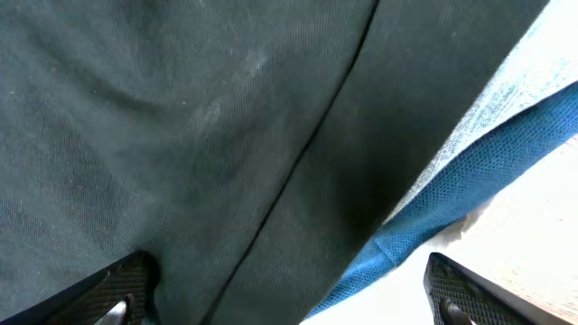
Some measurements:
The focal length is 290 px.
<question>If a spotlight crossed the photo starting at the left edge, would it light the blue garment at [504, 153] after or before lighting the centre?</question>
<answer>after</answer>
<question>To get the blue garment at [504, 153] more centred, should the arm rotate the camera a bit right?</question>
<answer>yes</answer>
